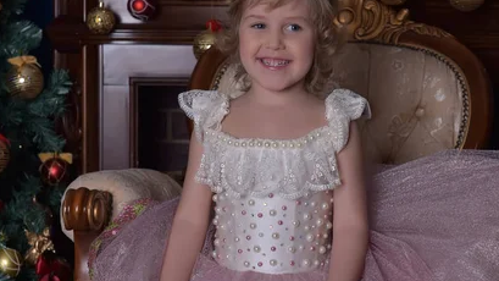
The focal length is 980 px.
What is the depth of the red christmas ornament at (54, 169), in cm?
330.1
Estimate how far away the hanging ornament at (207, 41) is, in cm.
316.0
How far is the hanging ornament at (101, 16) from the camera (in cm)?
328.9
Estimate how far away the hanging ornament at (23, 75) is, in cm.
323.2
